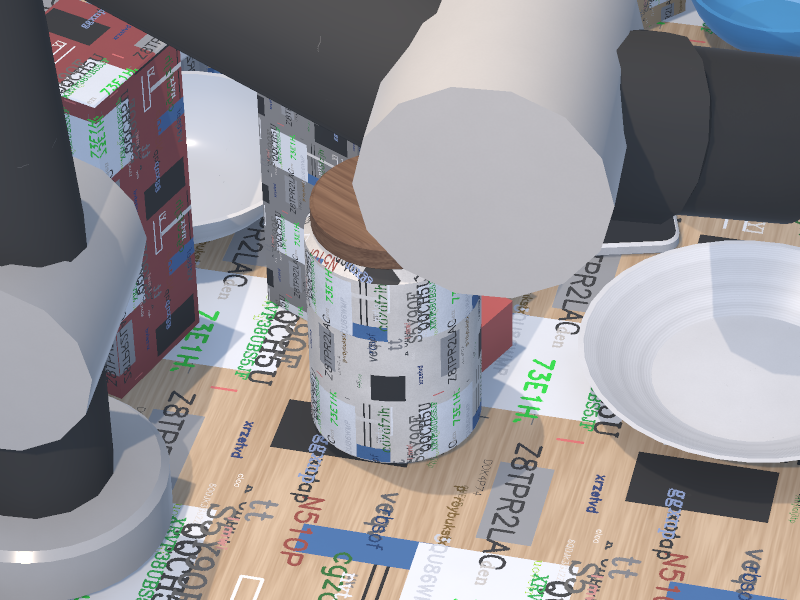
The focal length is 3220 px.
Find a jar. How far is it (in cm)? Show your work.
Pixel: (383, 340)
Edges: (307, 312), (481, 305)
Span in the image = sqrt((481 - 307)^2 + (312 - 305)^2) = 174 px
Physical span: about 8.7 cm
Depth = focal length * physical span / span in the image = 3220 * 8.7 / 174 = 161.0 cm
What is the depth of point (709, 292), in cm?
173.0
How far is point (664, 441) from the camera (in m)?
1.62
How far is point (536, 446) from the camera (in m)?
1.65
